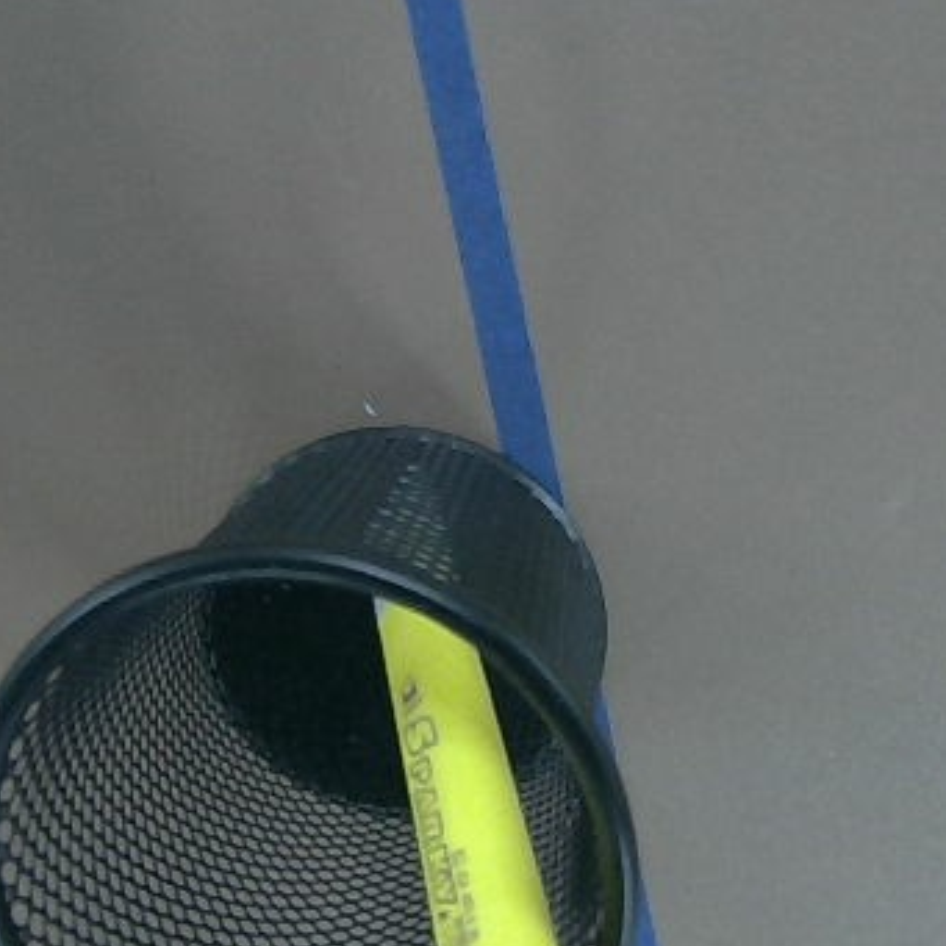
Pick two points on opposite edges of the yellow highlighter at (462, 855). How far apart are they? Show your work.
Physical size ≈ 1.6 cm
Opposite edges: (421, 866), (529, 839)
Size in pixels = √((529 - 421)² + (866 - 839)²) = 111 px
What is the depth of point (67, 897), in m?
0.192
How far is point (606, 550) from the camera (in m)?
0.254
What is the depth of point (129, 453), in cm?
26.0
